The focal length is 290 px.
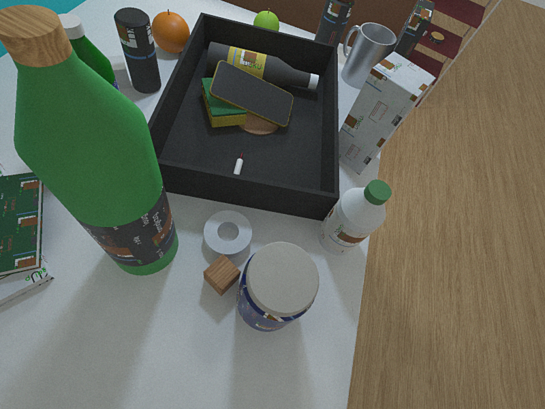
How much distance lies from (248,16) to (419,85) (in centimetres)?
55.7

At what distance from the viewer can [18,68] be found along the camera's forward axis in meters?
0.16

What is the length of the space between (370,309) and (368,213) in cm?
108.5

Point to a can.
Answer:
[138,48]

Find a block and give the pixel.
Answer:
[221,275]

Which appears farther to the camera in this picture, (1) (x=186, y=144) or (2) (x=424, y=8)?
(2) (x=424, y=8)

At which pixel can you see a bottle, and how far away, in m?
(259,66), 0.577 m

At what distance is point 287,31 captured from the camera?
2.496 ft

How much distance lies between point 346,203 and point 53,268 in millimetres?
395

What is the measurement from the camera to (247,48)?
0.65m

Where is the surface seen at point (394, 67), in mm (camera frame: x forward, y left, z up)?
(420, -179, 202)

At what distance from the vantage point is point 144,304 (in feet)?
1.23

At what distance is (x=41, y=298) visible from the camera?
35.6cm

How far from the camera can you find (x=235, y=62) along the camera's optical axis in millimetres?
573

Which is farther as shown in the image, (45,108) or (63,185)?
(63,185)

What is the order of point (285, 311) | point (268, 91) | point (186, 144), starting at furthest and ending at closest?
1. point (268, 91)
2. point (186, 144)
3. point (285, 311)

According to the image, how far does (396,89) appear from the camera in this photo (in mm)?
406

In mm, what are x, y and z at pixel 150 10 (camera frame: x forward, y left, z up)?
(699, 298, 474)

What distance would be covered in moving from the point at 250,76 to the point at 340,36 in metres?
0.29

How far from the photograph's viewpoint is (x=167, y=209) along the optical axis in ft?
1.06
